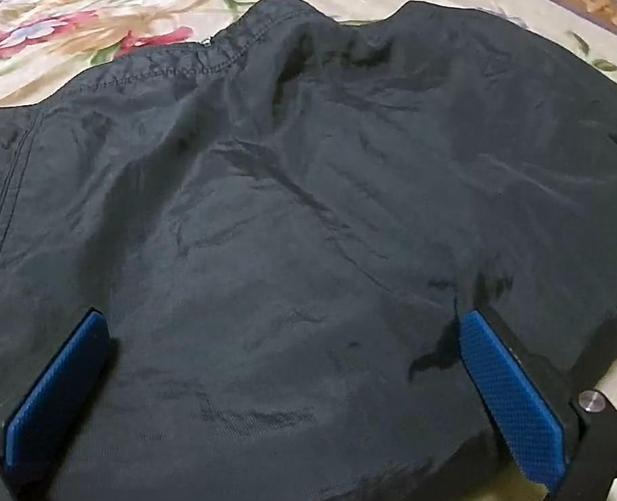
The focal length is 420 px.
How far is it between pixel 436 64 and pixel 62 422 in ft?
0.881

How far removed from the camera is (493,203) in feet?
0.523

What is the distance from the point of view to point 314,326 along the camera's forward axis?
0.393 feet

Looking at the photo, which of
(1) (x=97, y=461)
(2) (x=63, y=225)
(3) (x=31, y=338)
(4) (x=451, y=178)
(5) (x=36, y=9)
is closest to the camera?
(1) (x=97, y=461)

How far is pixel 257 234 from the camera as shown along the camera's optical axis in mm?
149

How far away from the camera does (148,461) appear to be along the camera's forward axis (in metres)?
0.088

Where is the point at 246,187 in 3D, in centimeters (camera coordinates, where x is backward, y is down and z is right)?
(-16.6, -2.5, -2.5)

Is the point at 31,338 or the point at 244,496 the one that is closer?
the point at 244,496

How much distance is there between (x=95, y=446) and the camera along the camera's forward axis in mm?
87

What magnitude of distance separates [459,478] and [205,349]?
3.14 inches

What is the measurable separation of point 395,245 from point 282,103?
0.356 feet

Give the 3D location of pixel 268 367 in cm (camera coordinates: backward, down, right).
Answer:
(-11.1, 3.2, -1.0)

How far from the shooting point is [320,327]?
11.9 cm

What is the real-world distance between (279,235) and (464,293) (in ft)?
0.218

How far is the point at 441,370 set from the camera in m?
0.113

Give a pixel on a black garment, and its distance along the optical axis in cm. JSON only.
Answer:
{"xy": [265, 201], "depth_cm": 15.9}

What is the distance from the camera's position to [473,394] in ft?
0.345

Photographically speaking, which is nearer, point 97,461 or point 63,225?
point 97,461
